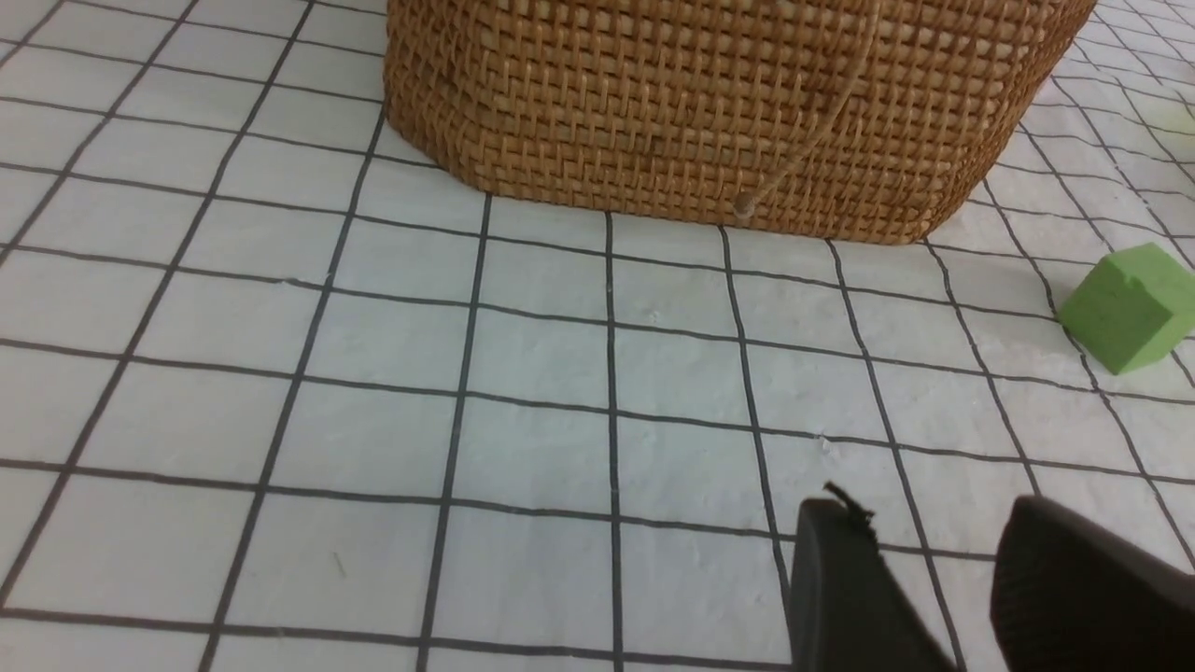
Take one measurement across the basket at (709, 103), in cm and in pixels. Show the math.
Physical size ~ 25.3 cm
Edge pixels: (389, 122), (1017, 122)
Apparent size = 1017 - 389 = 628 px
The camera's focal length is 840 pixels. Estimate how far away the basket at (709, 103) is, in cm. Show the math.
Distance from the camera = focal length * physical size / apparent size = 840 * 25.3 / 628 = 33.8 cm
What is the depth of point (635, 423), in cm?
26.4
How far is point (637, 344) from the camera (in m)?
0.289
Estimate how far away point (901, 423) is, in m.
0.288
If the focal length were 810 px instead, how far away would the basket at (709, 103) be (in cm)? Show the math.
Distance from the camera = focal length * physical size / apparent size = 810 * 25.3 / 628 = 32.6 cm
